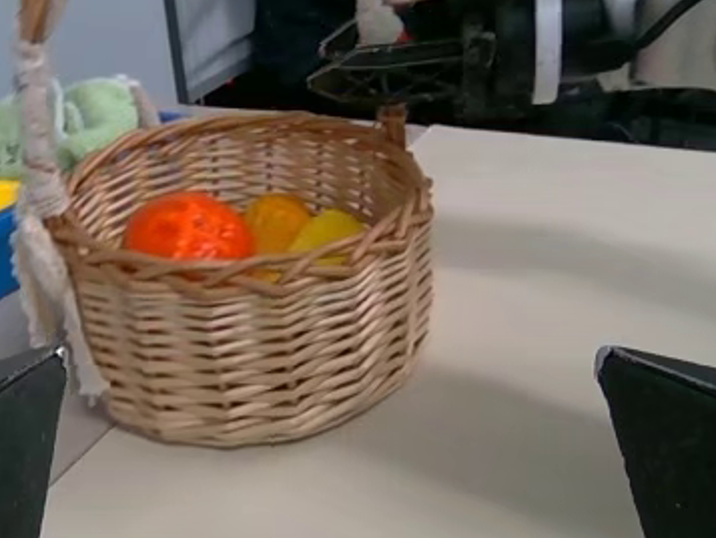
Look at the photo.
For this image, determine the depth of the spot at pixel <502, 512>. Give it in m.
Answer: 0.334 metres
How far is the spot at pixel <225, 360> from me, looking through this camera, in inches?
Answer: 13.6 inches
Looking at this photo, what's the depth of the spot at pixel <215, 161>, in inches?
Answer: 19.6 inches
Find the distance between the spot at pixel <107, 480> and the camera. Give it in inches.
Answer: 14.1 inches
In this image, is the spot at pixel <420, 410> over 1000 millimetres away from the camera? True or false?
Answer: False
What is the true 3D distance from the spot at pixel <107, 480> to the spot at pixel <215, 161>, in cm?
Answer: 21.8 centimetres
